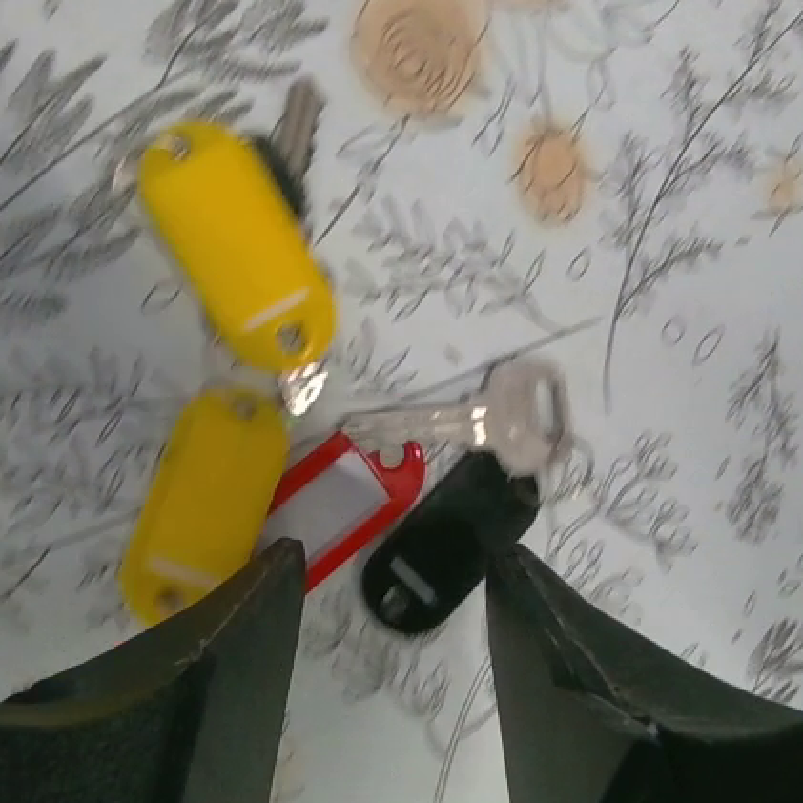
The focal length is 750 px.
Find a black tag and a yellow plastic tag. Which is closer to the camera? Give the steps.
Black tag: at (473, 515), depth ≈ 16.2 cm
Yellow plastic tag: at (224, 458), depth ≈ 14.0 cm
Comparison: 14.0 < 16.2
Answer: yellow plastic tag
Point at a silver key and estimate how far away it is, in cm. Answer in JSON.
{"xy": [515, 420], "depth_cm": 16.7}
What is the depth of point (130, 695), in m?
0.072
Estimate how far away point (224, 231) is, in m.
0.135
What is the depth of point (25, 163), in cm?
13.0
